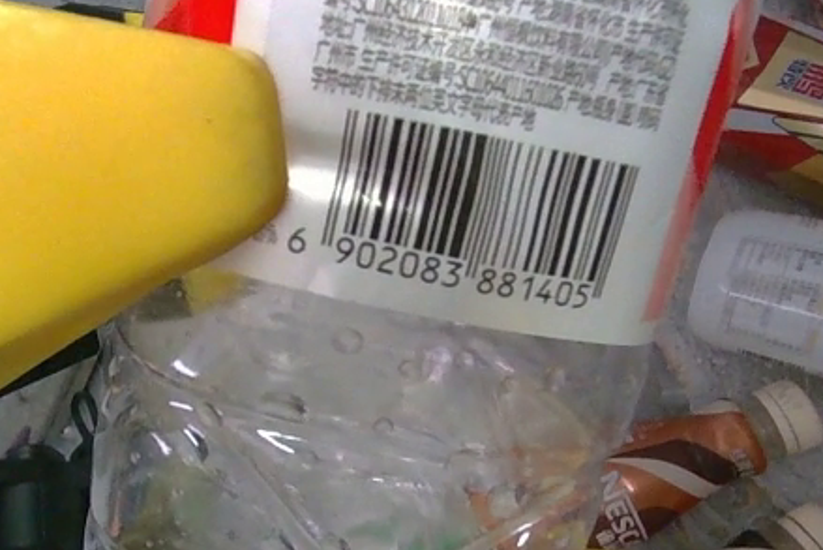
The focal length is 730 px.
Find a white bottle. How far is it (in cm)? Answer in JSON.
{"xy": [805, 293], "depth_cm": 30.1}
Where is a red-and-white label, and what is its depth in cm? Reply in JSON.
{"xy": [501, 45], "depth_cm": 6.3}
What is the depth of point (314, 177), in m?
0.07
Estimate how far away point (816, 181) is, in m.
0.33
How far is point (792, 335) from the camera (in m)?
0.31
